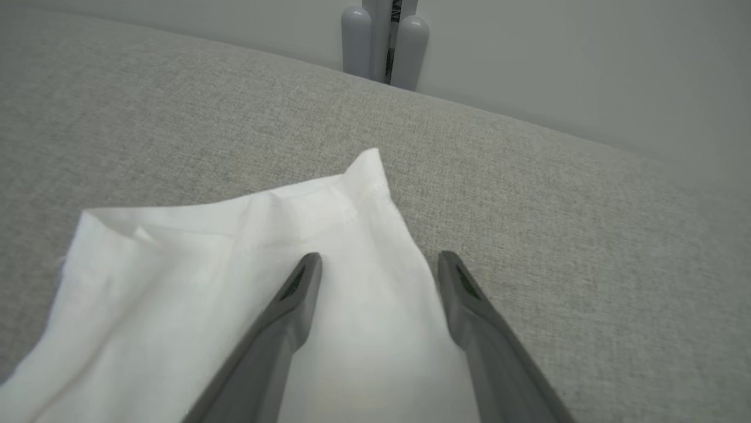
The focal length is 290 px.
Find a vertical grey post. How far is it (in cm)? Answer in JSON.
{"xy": [355, 16], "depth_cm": 35.3}
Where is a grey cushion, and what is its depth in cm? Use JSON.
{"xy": [155, 118], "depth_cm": 11.7}
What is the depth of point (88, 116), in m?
0.115
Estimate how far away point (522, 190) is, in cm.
12.0
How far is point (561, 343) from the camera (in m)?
0.092
